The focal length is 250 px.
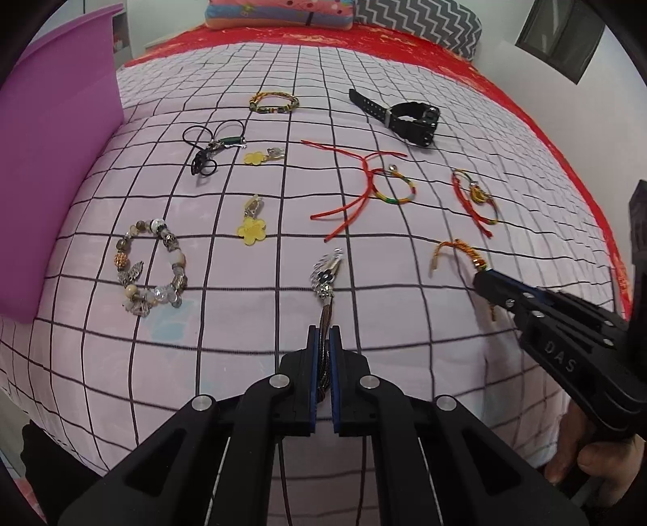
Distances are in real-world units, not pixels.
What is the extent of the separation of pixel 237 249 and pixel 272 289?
0.037 meters

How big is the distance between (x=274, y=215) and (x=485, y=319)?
179 millimetres

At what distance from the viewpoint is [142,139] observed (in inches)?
7.62

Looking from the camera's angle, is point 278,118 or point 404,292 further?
point 278,118

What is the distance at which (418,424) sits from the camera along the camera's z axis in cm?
6.2

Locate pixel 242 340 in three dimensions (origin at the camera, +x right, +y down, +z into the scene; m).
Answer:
(-0.047, 0.040, 0.134)

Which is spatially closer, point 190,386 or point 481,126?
point 190,386

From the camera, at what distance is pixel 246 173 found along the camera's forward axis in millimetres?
192

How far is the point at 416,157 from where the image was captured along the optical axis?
24.6cm

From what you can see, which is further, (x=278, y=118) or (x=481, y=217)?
(x=278, y=118)

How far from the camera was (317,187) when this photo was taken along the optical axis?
0.194 meters

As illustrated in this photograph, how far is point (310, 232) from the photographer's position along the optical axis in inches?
6.75

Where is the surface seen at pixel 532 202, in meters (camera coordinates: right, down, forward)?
(0.319, -0.104, 0.269)

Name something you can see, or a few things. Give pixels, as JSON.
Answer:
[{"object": "white wall", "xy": [615, 133]}, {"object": "brown cord silver-charm necklace", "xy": [328, 270]}, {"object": "red bedcover", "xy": [463, 65]}]

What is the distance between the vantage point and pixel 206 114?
0.227 meters

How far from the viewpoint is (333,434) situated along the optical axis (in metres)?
0.117

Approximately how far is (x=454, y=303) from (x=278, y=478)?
0.165m

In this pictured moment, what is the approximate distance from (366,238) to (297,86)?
0.279 m
